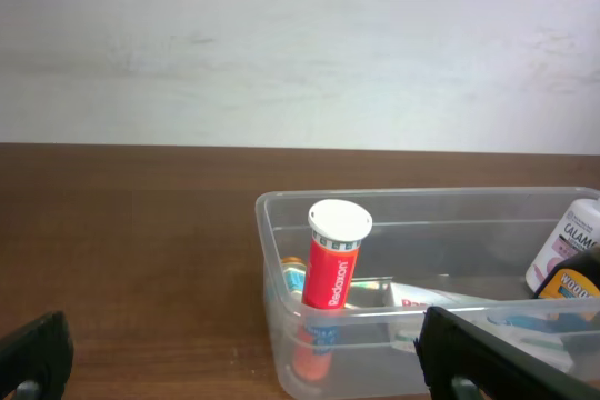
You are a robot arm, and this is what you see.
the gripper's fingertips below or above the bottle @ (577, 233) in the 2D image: Below.
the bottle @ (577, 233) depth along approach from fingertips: 189 mm.
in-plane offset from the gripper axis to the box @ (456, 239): 195 mm right, 110 mm down.
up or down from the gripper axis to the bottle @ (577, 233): Down.
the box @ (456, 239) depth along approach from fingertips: 218 mm.
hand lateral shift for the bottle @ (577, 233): 277 mm right.
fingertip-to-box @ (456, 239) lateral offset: 195 mm right.
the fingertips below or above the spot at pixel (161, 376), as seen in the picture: Above.
